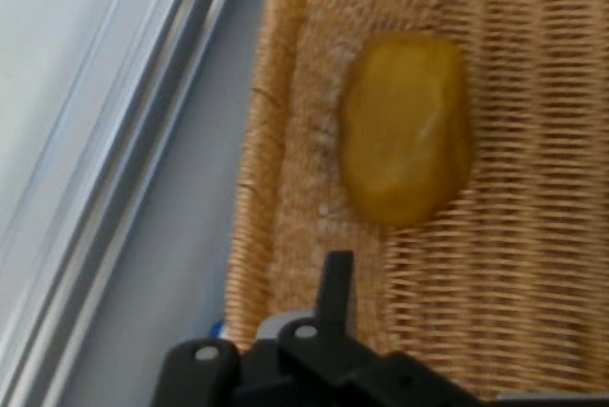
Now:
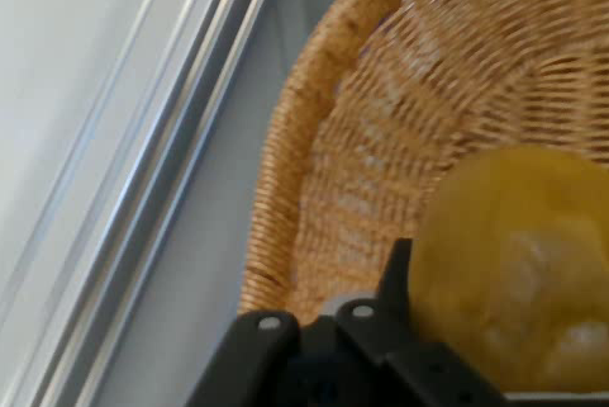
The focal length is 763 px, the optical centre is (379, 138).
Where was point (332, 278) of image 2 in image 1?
[324, 113]
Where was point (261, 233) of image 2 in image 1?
[265, 63]
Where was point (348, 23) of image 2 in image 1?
out of view
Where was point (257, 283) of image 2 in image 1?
[262, 101]
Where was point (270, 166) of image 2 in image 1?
[272, 10]
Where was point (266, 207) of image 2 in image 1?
[269, 42]
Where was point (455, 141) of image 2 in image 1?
[431, 5]
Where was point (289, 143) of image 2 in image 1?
out of view
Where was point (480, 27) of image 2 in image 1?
out of view
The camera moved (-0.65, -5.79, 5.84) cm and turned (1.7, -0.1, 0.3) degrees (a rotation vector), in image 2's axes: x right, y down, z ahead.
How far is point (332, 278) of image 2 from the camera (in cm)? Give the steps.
Match in image 1: (324, 113)
Lens distortion: small
Without the rotation = (324, 113) rotated by (-1.7, 0.1, -0.3) degrees = (325, 136)
Parallax in y = 136 − 278 = -142 px
Pixels from centre = 136 − 138 = -2 px
Depth = (focal length × move down − pixels from centre × move ahead) / parallax = (763 × (-5.79) − (-2) × 5.84) / (-142) = (-4417.77 − (-11.68)) / (-142) = -4406.09 / (-142) = 31.0 cm
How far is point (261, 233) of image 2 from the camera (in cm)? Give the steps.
Match in image 1: (265, 63)
Lens distortion: small
Without the rotation = (265, 63) rotated by (-1.7, 0.1, -0.3) degrees = (266, 86)
Parallax in y = 86 − 233 = -147 px
Pixels from centre = 86 − 138 = -52 px
Depth = (focal length × move down − pixels from centre × move ahead) / parallax = (763 × (-5.79) − (-52) × 5.84) / (-147) = (-4417.77 − (-303.68)) / (-147) = -4114.09 / (-147) = 28.0 cm
